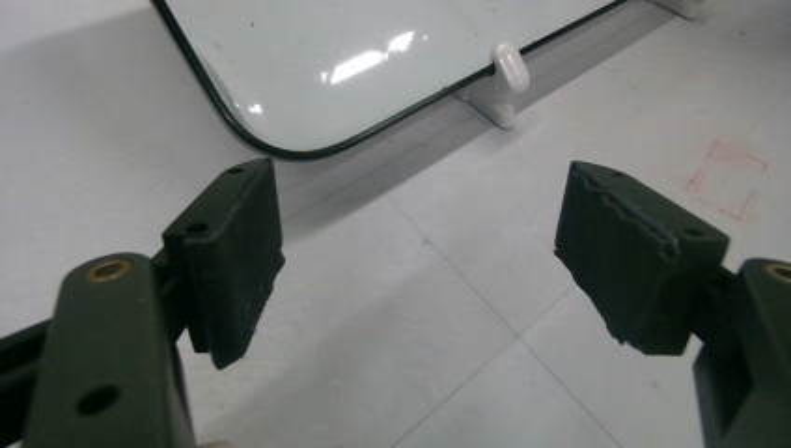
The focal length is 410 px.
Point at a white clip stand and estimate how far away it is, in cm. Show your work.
Position in the image: (489, 94)
Opposite edges: (485, 113), (523, 60)
Size in pixels = sqrt((523 - 485)^2 + (113 - 60)^2) = 65 px
True size: about 3.0 cm
Distance from the camera = focal length * true size / size in pixels = 410 * 3.0 / 65 = 18.9 cm
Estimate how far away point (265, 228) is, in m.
0.097
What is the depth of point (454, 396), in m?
0.133
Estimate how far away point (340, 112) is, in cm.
15.0
